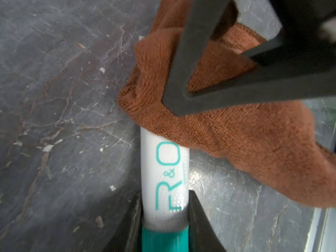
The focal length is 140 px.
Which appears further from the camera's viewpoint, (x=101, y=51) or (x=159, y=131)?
(x=101, y=51)

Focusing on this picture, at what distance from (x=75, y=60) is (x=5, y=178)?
0.084 meters

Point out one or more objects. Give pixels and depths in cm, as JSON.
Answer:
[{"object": "toothpaste tube", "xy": [164, 174], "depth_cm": 8.0}]

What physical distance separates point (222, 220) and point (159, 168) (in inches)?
3.11

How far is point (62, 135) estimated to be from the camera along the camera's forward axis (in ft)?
0.301

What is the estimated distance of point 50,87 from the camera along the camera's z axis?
96mm

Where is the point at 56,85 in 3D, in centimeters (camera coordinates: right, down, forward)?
(-8.0, -2.7, 9.7)

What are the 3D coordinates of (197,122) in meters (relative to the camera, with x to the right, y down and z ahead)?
(0.017, -0.002, 0.083)

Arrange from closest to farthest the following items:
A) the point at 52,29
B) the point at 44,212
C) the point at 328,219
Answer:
the point at 44,212, the point at 52,29, the point at 328,219

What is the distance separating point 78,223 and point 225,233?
0.355 feet

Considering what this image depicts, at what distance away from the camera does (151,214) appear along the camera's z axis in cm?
7.5

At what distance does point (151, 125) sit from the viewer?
0.275 ft

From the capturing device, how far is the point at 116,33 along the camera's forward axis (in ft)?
0.403

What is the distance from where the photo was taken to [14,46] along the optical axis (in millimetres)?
93

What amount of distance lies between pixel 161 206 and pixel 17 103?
10.9 centimetres

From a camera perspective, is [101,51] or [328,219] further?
[328,219]

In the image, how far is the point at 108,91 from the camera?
0.109 m

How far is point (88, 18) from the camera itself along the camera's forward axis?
11.7 centimetres
